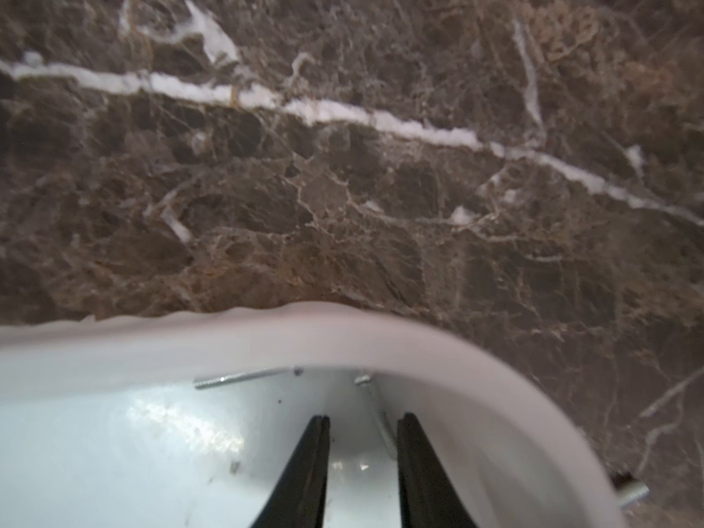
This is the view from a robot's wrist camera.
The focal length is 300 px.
the camera and the spot at pixel [60, 276] more than 40 millimeters apart? Reply YES or NO. YES
What is the distance between the camera and the spot at pixel [558, 133]? In mm, please. A rough figure will do. Just the number. 105
How far is the spot at pixel [82, 440] from me, looking through this camera? In mm, please. A rough figure will do. Just the number. 94
Distance between the spot at pixel [558, 133] and the spot at pixel [621, 317] please
In mm, please. A rough figure will do. Just the number. 70
how far away is the spot at pixel [55, 464] from the camera in this shot
In mm, please. A rough figure will do. Just the number. 93
